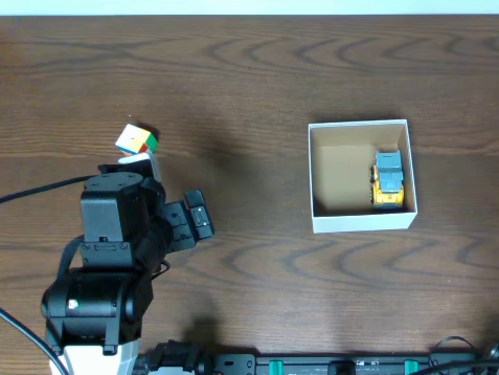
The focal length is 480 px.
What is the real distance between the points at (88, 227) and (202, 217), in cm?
17.1
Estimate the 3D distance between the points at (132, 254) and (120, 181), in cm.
7.4
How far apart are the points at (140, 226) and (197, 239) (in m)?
0.129
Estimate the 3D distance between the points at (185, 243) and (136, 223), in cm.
12.3
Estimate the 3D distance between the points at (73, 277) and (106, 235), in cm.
4.7
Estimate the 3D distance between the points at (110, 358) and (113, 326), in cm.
2.7
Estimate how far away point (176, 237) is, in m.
0.600
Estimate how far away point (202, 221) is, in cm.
61.6
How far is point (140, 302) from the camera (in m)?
0.454
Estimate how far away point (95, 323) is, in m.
0.420
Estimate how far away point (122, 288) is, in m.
0.430
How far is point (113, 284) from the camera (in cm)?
43.3
